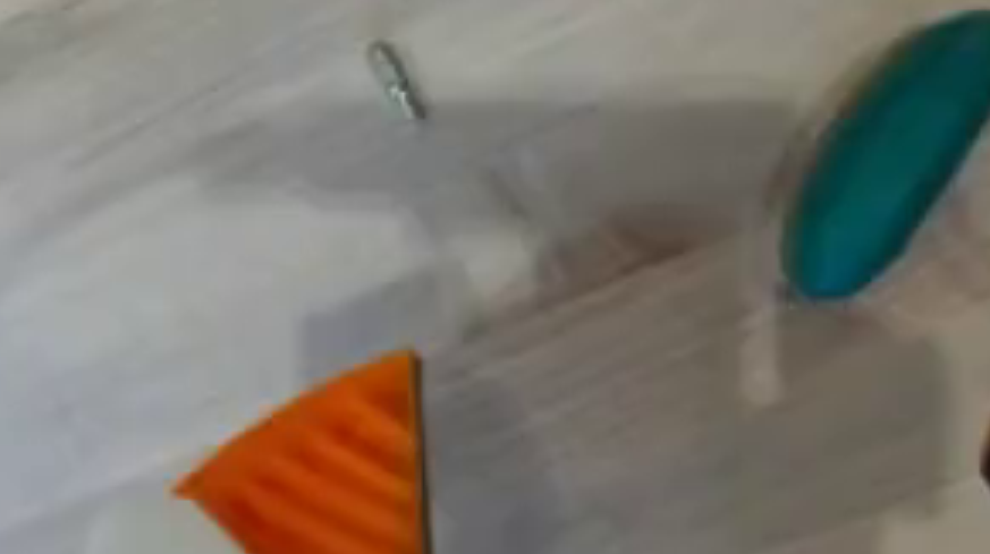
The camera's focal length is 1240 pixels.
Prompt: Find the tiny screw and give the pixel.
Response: x=392, y=79

